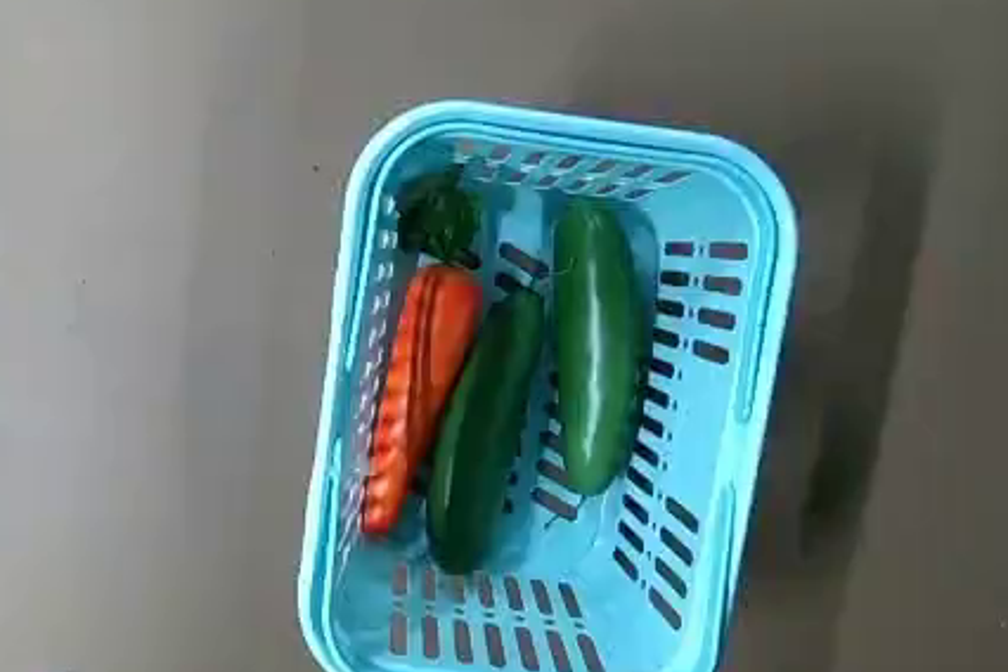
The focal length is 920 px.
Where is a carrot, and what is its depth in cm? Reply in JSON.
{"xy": [441, 304], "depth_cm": 50.9}
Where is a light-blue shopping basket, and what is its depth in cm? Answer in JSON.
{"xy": [599, 592], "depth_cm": 53.4}
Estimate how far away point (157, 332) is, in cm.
55.4
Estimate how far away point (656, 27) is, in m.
0.533
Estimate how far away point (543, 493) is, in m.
0.567
